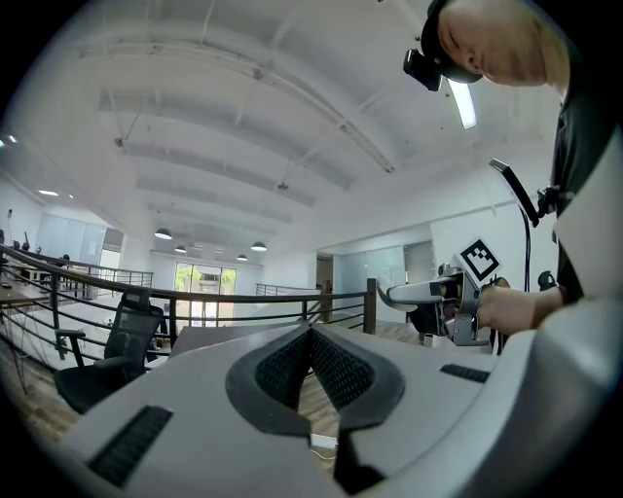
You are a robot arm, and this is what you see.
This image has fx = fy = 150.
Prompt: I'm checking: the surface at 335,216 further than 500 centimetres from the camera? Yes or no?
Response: No.

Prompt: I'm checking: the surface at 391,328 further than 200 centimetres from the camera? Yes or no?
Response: Yes.

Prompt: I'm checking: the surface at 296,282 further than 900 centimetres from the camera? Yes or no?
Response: No.

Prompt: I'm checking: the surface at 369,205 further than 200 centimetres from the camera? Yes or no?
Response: Yes.

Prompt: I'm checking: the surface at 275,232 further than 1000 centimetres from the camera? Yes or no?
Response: No.

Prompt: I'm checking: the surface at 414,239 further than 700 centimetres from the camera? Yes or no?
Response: No.

